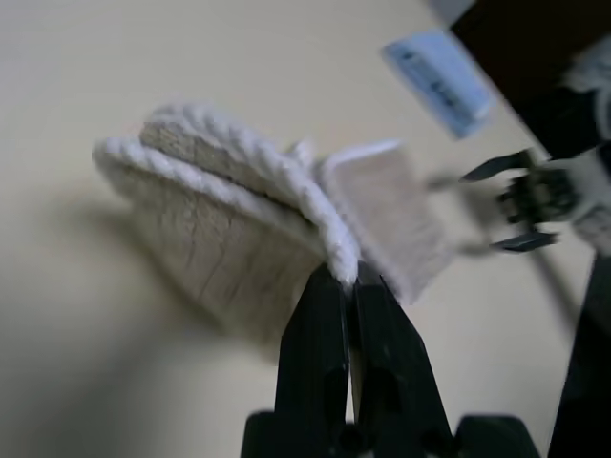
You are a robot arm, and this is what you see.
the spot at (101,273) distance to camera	19.9 cm
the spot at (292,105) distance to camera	35.9 cm
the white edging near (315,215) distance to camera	11.5 cm
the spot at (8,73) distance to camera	22.1 cm
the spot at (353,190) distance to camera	32.7 cm
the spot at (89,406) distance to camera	17.1 cm
